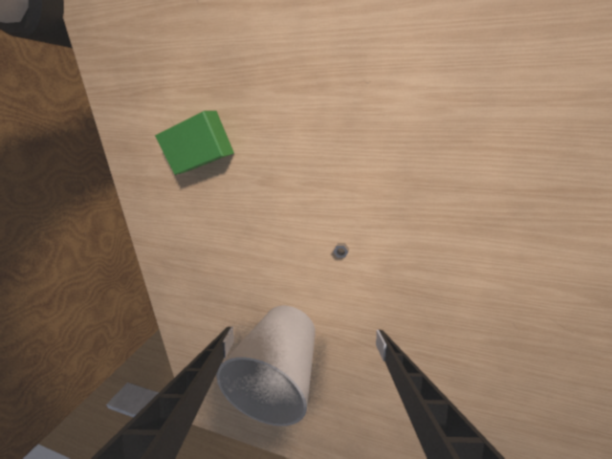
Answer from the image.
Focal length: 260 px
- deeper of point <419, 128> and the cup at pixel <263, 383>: The cup at pixel <263, 383>
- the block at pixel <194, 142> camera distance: 22.7 cm
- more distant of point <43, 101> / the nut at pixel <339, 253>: Point <43, 101>
